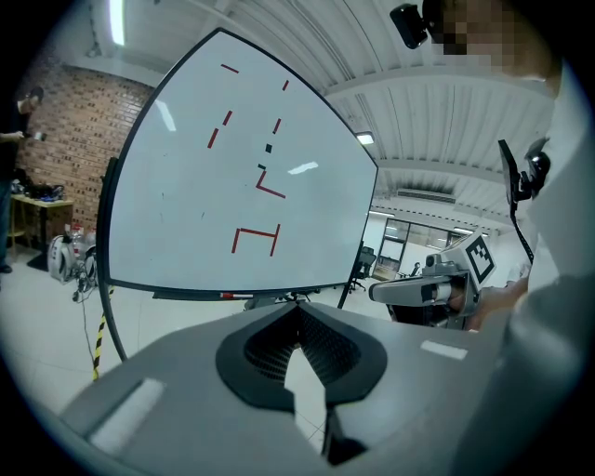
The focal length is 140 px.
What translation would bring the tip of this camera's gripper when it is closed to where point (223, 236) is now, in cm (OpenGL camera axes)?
(-23.1, 5.4, -28.5)

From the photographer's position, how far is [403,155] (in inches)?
82.43

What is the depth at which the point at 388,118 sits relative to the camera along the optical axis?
1.453 metres

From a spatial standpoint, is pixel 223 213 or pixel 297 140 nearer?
pixel 223 213

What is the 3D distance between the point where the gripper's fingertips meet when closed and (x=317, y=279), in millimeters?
641

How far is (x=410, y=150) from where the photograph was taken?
186.5 cm

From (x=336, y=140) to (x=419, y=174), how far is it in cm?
320.7

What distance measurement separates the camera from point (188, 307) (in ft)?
4.223

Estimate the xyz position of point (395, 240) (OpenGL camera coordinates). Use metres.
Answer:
(4.030, -0.147, -5.078)

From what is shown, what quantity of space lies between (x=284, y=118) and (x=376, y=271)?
6.203 meters

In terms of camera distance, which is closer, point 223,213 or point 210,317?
point 223,213

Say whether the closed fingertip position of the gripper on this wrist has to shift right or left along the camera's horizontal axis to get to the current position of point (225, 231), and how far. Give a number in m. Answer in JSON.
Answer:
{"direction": "left", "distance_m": 0.225}

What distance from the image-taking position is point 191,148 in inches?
11.20

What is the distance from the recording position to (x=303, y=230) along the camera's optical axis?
58.8cm

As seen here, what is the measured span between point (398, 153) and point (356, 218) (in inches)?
97.14

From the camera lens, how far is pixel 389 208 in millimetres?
5001

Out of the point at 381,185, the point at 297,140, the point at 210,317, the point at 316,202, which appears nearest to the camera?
the point at 297,140

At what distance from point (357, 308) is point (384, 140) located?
326.1 centimetres

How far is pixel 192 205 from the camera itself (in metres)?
0.325

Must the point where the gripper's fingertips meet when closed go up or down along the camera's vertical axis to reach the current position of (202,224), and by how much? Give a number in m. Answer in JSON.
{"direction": "up", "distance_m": 0.088}

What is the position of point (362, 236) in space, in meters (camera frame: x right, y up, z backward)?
(0.461, 0.001, -0.946)

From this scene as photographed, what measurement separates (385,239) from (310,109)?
6.014 m

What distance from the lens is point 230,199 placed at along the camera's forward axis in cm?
38.5

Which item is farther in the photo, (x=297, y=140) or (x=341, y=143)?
(x=341, y=143)

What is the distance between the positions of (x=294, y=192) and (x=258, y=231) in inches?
7.77

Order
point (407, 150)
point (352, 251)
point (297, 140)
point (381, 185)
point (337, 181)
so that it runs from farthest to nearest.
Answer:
1. point (381, 185)
2. point (407, 150)
3. point (352, 251)
4. point (337, 181)
5. point (297, 140)

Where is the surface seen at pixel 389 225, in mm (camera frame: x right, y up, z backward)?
(3831, 474, -5251)
